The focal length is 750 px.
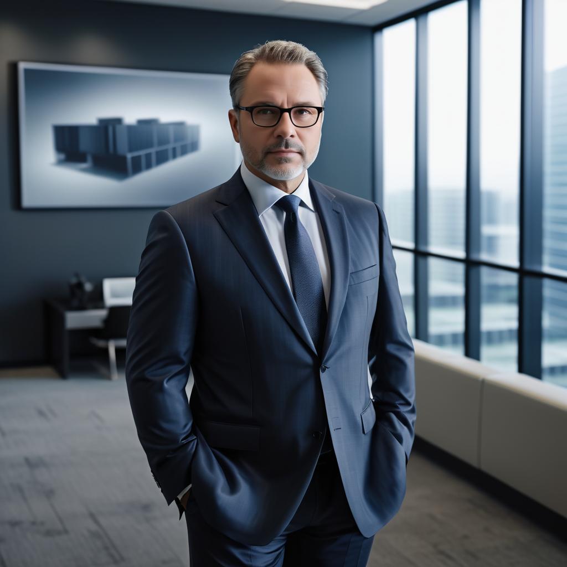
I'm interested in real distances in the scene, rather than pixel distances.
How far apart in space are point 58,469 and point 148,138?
3.62 meters

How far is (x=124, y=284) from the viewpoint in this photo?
6.76m

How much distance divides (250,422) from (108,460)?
9.62 feet

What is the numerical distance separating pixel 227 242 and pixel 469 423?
247 cm

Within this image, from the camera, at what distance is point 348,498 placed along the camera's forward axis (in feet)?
5.12

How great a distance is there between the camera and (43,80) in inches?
253

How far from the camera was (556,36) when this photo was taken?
16.4 ft

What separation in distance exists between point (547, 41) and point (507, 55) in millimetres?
419

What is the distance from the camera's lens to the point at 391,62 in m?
7.31

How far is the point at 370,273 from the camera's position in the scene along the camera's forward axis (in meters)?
1.68

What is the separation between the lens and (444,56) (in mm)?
6270

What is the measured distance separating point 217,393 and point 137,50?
5837 millimetres

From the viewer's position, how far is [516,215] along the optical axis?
5484mm

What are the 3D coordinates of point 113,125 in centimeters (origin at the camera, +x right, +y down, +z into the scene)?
(-152, -142, 669)

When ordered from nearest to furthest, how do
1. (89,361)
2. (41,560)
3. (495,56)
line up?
1. (41,560)
2. (495,56)
3. (89,361)

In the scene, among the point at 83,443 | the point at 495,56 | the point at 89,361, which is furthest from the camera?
the point at 89,361

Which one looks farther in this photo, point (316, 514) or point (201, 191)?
point (201, 191)

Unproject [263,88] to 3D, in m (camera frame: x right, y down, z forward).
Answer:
(-0.04, -0.39, 1.50)

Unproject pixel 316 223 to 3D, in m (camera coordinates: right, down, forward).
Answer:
(0.07, -0.13, 1.68)

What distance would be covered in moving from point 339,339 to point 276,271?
0.65 feet

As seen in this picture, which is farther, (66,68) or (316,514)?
(66,68)

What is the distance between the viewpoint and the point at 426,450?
4.19 meters

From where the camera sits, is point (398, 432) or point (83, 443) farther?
point (83, 443)
